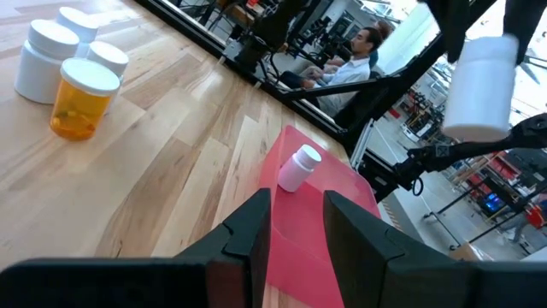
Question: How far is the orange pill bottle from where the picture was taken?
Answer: 24.2 cm

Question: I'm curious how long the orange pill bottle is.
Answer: 7.9 cm

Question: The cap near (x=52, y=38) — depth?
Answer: 24.6 cm

